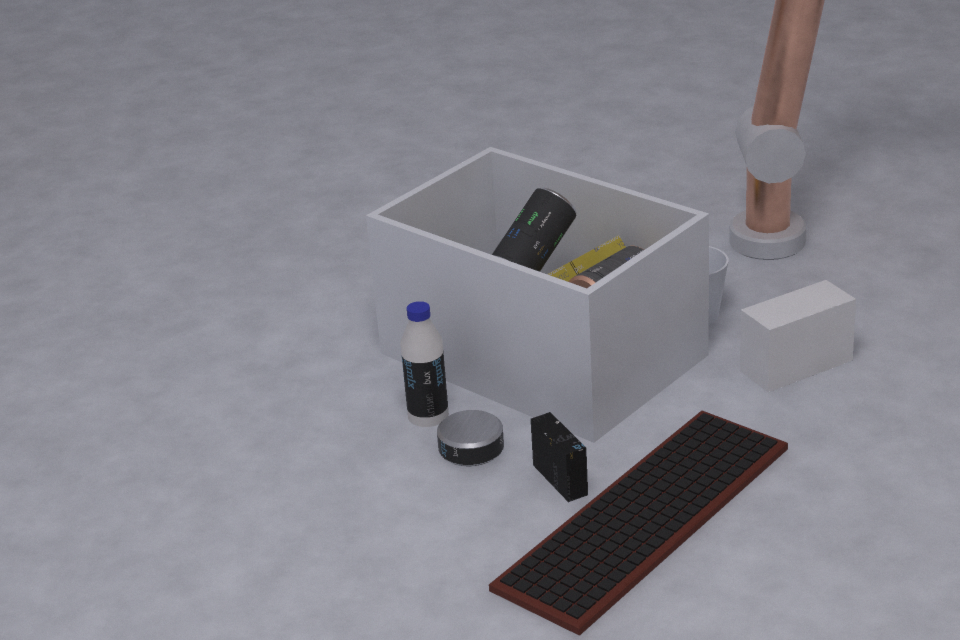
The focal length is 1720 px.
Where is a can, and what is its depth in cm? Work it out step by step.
Location: (470, 438)
Endpoints: (437, 438), (503, 438)
Span in pixels = 503 − 437 = 66 px
Physical span ≈ 8.4 cm
Depth = focal length × physical span ÷ span in pixels = 1720 × 8.4 ÷ 66 = 218.9 cm
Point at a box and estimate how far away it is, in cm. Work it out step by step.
Location: (559, 456)
Endpoints: (531, 426), (587, 486)
Span in pixels = √((587 − 531)² + (486 − 426)²) = 82 px
Physical span ≈ 10.4 cm
Depth = focal length × physical span ÷ span in pixels = 1720 × 10.4 ÷ 82 = 218.1 cm
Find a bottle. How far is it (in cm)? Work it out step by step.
Location: (423, 368)
Endpoints: (403, 366), (443, 362)
Span in pixels = √((443 − 403)² + (366 − 362)²) = 40 px
Physical span ≈ 5.2 cm
Depth = focal length × physical span ÷ span in pixels = 1720 × 5.2 ÷ 40 = 223.6 cm
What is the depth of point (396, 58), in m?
3.389
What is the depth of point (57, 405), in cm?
237.1
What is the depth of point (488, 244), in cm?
253.3
